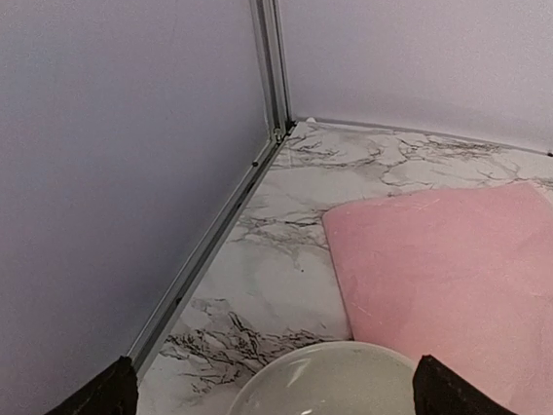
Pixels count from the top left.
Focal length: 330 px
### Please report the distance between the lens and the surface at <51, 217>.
Roughly 185 mm.

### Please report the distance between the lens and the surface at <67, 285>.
Roughly 201 mm.

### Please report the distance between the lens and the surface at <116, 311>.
Roughly 248 mm.

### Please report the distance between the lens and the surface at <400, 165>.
Roughly 369 mm.

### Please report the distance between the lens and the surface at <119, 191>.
Roughly 246 mm.

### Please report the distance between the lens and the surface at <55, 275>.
Roughly 191 mm.

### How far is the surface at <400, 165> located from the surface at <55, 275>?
It's about 364 mm.

